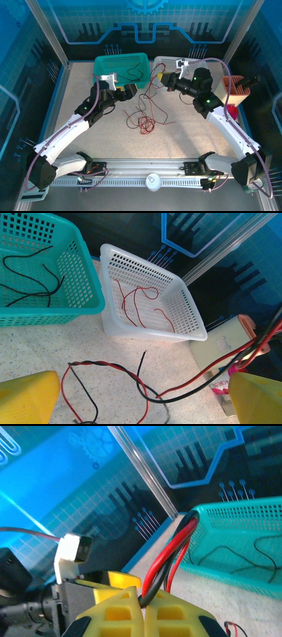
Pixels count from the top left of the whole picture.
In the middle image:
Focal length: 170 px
From the camera, how far is the point at (240, 311)? I need it in millimetres. Tell me briefly.
698 millimeters, roughly.

Please report the distance between the lens and the point at (53, 336). I need it in millimetres. Tell me briefly.
350 millimeters.

distance camera the point at (82, 343)
I need it in millimetres. Tell me briefly.
383 millimeters or so.

Figure out the depth difference between the point at (277, 356) and the closer point at (10, 291)
I need it in millimetres. Tell me briefly.
Around 259 millimeters deeper.

